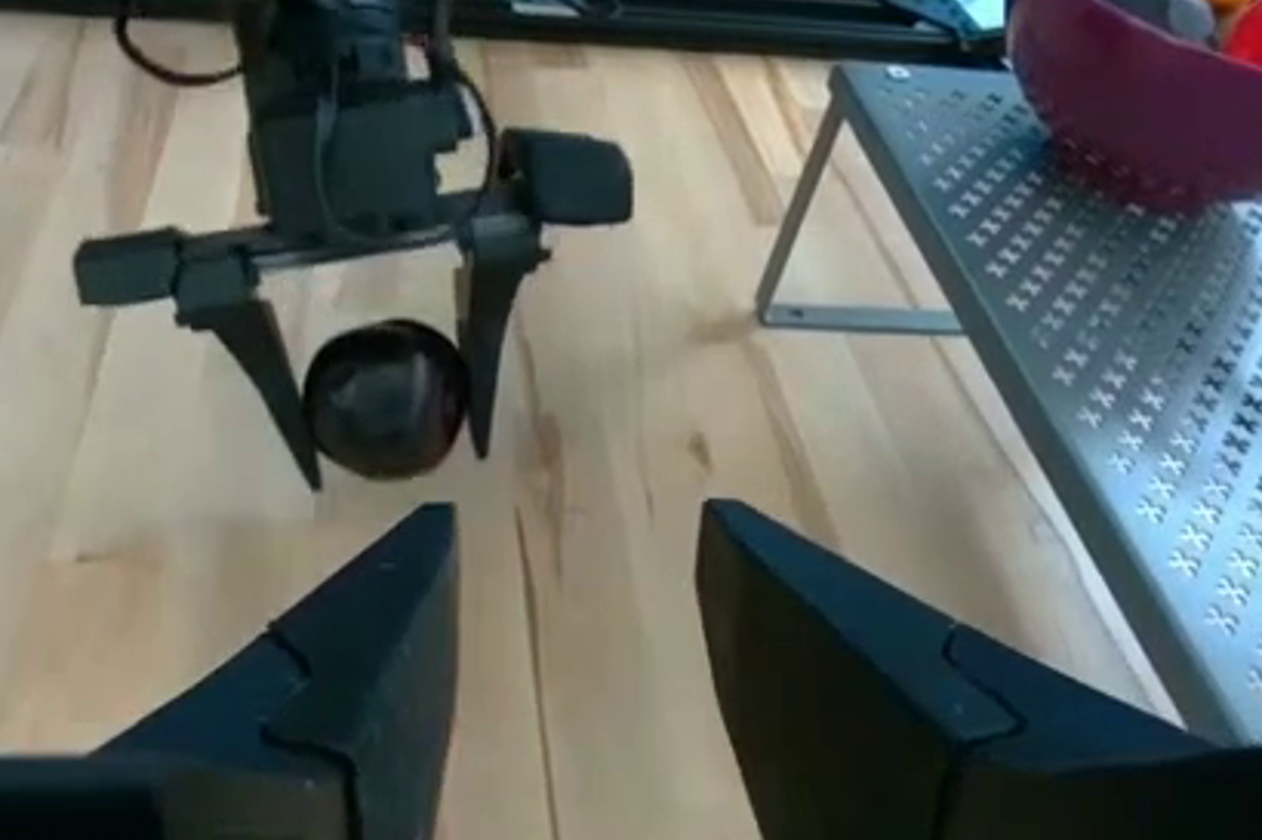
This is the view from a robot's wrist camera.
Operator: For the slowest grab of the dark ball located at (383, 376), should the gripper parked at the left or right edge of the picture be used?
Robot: Right.
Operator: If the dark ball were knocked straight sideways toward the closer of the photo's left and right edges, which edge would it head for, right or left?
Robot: Left.
